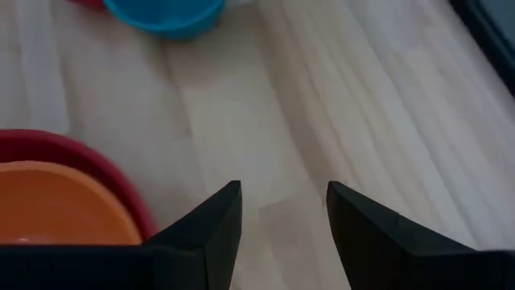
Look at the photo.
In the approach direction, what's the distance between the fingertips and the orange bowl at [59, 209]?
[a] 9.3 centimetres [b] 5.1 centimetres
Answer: [a] 9.3 centimetres
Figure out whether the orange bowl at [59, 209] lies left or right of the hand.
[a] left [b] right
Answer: [a] left
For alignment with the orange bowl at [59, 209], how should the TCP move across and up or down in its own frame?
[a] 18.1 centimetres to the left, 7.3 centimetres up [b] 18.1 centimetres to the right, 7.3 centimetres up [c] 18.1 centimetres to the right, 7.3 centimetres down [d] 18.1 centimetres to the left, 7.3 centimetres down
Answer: [d] 18.1 centimetres to the left, 7.3 centimetres down
